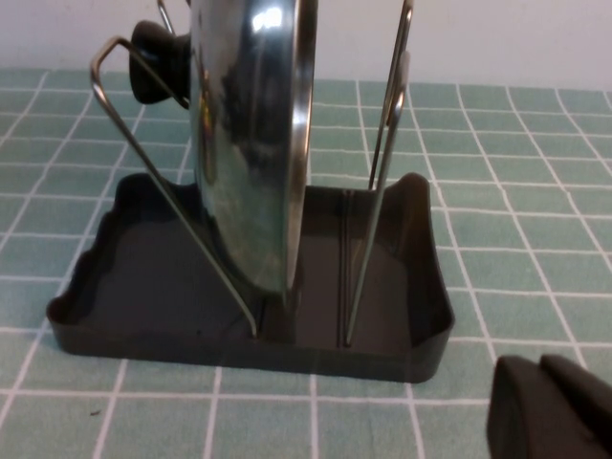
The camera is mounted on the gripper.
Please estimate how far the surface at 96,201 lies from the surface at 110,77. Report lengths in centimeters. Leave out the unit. 21.8
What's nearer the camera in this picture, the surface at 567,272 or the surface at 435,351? surface at 435,351
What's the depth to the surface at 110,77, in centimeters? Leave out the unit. 66.2
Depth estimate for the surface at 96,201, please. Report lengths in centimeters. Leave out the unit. 51.0
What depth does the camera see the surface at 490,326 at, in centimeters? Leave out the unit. 42.6
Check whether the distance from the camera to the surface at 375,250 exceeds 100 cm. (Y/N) N
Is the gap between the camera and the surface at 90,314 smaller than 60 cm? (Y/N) Y
